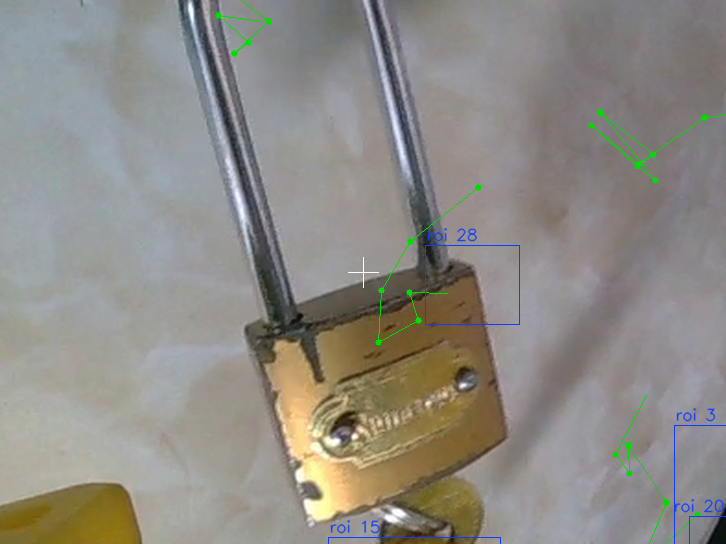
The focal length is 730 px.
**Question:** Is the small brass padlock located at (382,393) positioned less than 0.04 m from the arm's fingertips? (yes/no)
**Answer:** Yes

